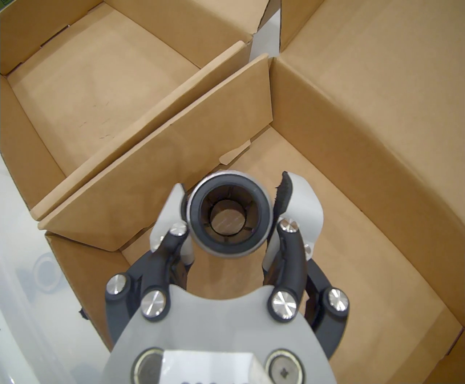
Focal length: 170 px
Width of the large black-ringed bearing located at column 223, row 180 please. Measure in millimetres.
~47 mm.
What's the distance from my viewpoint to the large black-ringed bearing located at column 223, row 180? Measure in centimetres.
~10.1 cm.
